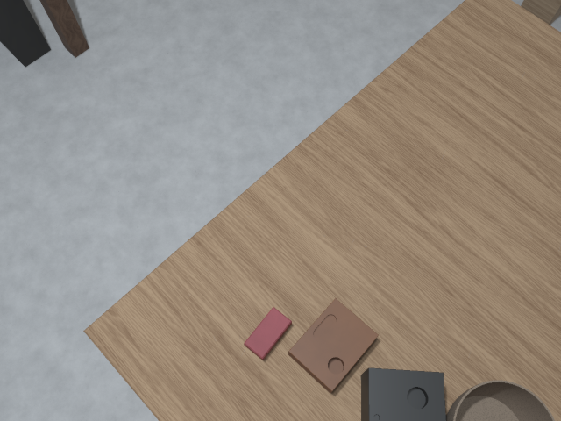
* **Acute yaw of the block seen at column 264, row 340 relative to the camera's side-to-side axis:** 52 degrees
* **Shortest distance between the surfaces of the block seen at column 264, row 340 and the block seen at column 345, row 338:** 2 centimeters
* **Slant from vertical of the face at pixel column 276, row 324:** 90 degrees
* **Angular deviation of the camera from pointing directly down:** 24 degrees
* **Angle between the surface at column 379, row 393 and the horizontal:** 0 degrees
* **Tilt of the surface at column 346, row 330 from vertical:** 90 degrees
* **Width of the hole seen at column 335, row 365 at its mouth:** 2 centimeters
